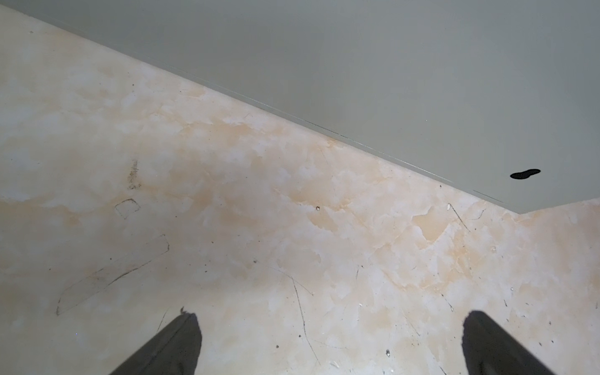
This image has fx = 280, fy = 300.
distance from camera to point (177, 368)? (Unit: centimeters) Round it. It's 9 centimetres away.
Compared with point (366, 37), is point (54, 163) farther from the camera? yep
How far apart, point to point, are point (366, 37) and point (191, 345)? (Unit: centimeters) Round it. Around 16 centimetres.
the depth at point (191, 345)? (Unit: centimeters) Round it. The camera is 10 centimetres from point (191, 345).
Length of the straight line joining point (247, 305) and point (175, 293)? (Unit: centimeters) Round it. Looks like 5 centimetres.
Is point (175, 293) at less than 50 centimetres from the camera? yep
